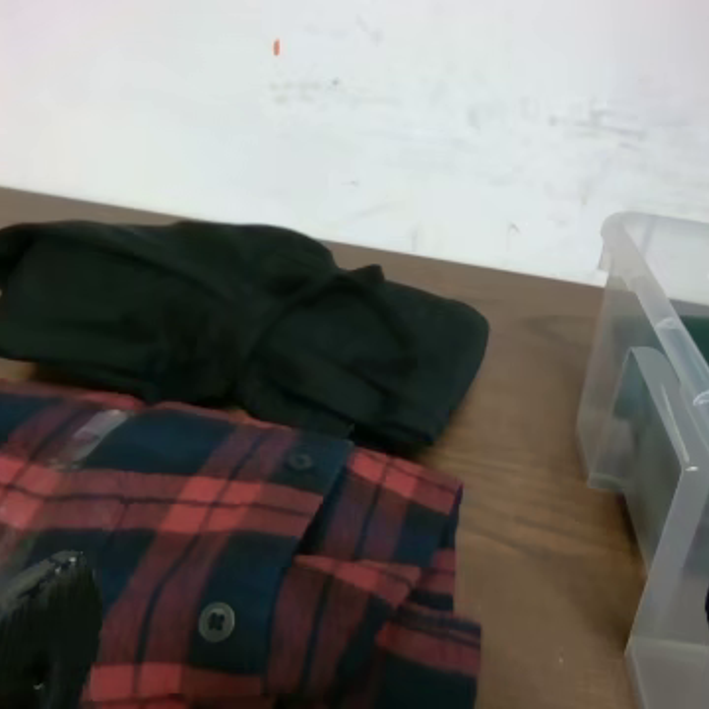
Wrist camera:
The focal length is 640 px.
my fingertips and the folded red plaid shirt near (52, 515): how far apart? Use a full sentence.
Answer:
Measured at the fingertips, my distance to the folded red plaid shirt near (52, 515) is 17.3 centimetres.
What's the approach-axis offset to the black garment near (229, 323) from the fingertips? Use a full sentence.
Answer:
The forward distance from the fingertips along the approach axis to the black garment near (229, 323) is 24.9 centimetres.
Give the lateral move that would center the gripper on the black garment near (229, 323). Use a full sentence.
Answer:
Seen from the wrist camera, the black garment near (229, 323) is offset from the fingertips by 8.7 centimetres to the left.
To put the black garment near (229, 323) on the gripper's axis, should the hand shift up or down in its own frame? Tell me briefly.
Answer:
You'd move down.
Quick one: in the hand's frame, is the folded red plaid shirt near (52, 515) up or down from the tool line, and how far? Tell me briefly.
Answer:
The gripper should go 7.5 centimetres down.
